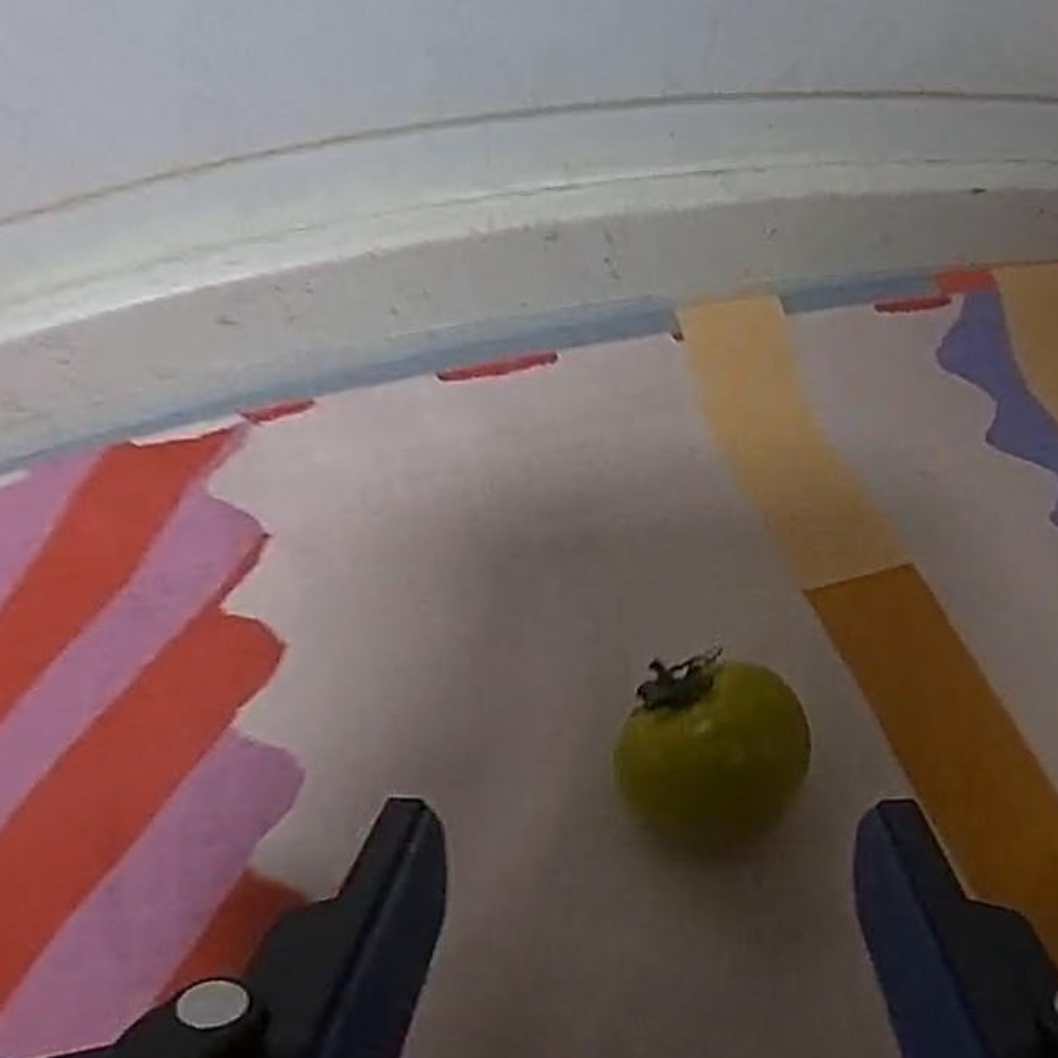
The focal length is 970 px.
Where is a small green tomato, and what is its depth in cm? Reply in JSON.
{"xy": [711, 752], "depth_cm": 13.4}
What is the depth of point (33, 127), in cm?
14.8
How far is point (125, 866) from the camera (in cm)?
13.7
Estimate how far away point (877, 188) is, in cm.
21.1
